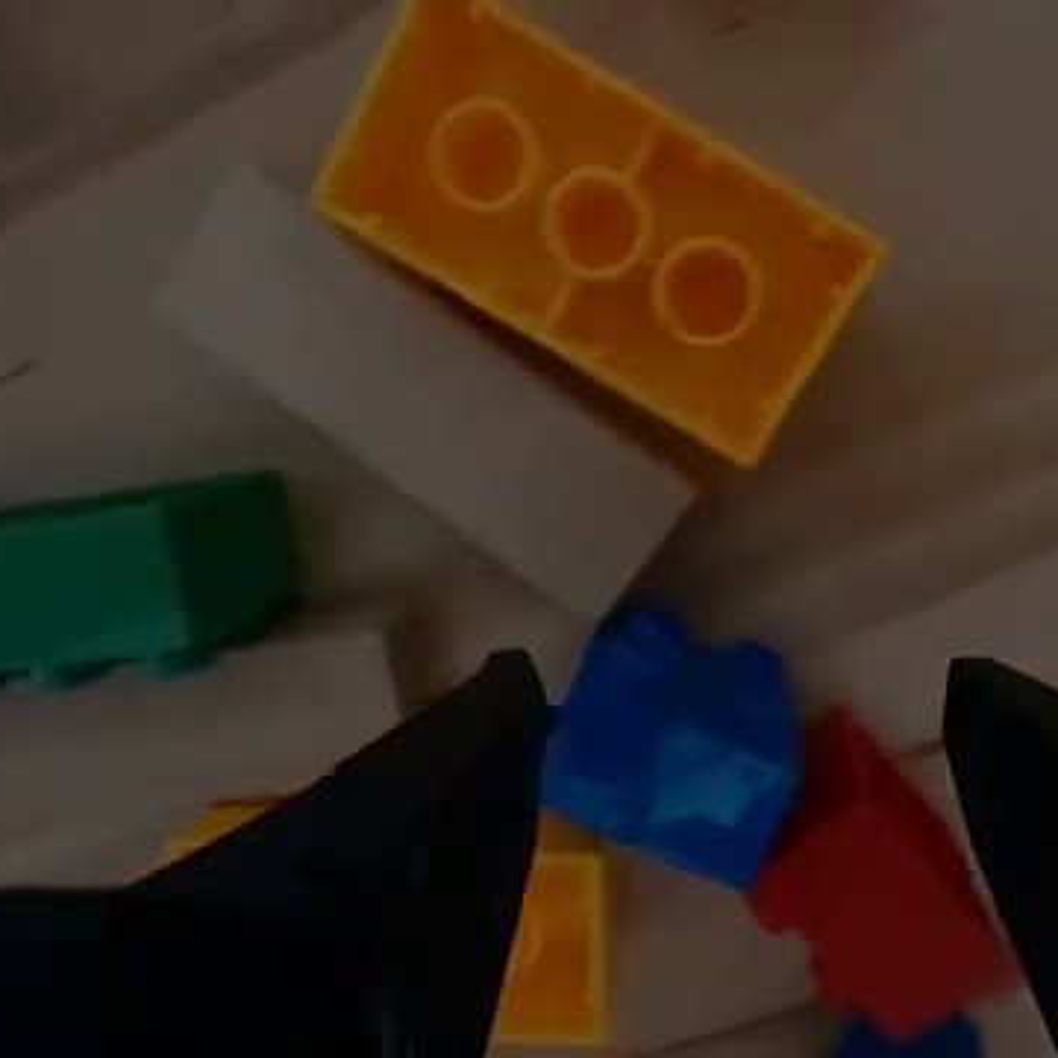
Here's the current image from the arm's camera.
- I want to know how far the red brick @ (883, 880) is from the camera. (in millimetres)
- Close to 122 millimetres.
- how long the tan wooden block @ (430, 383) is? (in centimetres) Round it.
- Roughly 9 centimetres.
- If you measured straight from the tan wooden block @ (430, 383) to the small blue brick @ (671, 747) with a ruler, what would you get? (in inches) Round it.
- Around 2 inches.
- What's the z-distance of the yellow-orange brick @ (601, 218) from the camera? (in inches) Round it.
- Around 5 inches.
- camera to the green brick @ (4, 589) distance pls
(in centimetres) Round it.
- The camera is 12 centimetres from the green brick @ (4, 589).
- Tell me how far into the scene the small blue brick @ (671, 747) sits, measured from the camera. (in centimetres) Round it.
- Looks like 12 centimetres.
